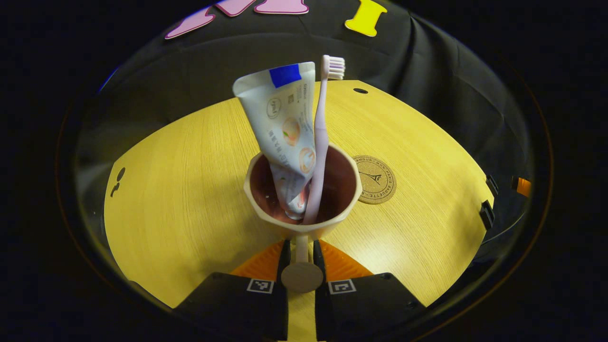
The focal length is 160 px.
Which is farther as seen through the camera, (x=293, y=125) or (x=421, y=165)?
(x=421, y=165)

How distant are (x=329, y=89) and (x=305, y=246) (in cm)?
48.7

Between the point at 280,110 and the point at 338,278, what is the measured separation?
11.1 cm

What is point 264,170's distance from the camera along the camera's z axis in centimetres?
10.9

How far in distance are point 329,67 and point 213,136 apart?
0.864ft

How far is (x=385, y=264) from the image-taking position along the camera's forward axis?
13.3 cm

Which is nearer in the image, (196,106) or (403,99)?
(196,106)

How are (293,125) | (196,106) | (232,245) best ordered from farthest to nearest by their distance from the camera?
1. (196,106)
2. (232,245)
3. (293,125)

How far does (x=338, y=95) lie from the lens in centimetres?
38.0

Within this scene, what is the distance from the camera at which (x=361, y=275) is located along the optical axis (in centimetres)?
7.4

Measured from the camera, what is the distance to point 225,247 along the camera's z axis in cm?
14.2

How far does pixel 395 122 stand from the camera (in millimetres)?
311

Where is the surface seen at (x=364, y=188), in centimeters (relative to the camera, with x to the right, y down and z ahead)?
(8.2, 2.1, 19.6)

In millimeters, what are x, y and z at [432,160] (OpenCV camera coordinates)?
(274, -36, 238)

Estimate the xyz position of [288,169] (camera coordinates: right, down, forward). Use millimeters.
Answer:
(-9, -4, 85)

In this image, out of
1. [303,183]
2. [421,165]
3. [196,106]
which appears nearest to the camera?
[303,183]

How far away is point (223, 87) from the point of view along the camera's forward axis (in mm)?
306

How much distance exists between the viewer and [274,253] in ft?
0.35

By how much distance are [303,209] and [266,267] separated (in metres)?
0.06

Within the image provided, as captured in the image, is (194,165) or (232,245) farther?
(194,165)

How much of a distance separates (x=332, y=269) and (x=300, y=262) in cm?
2.4

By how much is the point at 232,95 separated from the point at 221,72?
95mm

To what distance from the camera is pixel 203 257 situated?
0.425 ft
